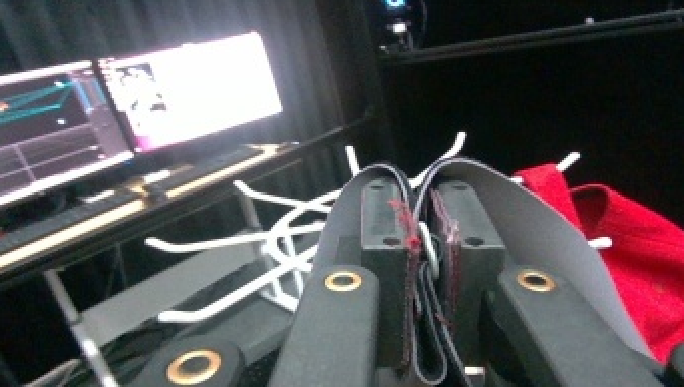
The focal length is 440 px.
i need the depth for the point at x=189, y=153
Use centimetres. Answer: Roughly 186.6cm from the viewpoint.
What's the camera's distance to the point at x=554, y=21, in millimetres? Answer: Depth: 1307mm.
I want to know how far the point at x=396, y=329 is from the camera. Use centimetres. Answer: Depth: 8.3cm.
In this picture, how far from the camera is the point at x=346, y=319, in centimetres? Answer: Estimated at 6.6cm.
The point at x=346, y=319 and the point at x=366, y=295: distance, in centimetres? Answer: Estimated: 0.6cm.
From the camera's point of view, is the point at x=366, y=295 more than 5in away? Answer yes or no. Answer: no
